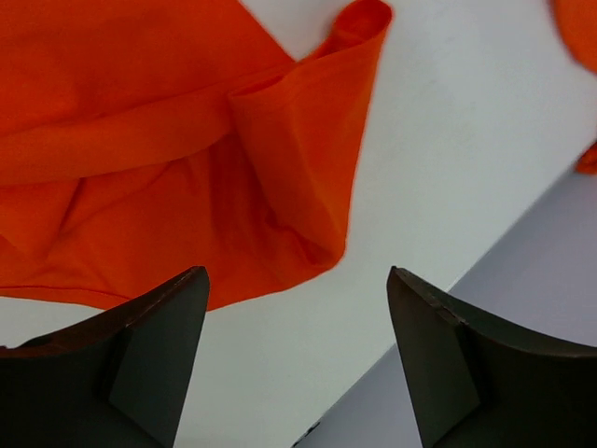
1. 200 mm — is the spot at pixel (208,374) closer than that to the camera?
no
2. Which is the far one, the spot at pixel (160,183) or the spot at pixel (151,369)?
the spot at pixel (160,183)
3. From the camera, how far is the spot at pixel (203,409) in millimetres?
approx. 365 mm
4. Not the pixel distance, the real one: how far is the spot at pixel (308,376) from the spot at pixel (208,374) in millimetres?
approx. 120 mm
